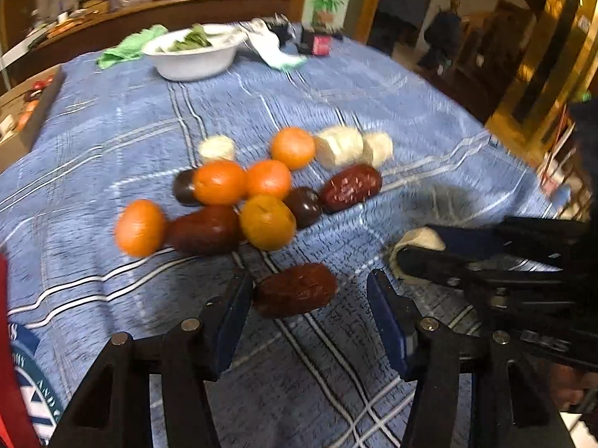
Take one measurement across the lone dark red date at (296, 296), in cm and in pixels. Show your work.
Physical span ≈ 2.5 cm
Opposite edges: (288, 267), (301, 314)
Apparent span = √((301 − 288)² + (314 − 267)²) = 49 px
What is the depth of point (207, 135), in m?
0.209
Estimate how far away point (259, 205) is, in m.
0.138
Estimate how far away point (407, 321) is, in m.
0.075
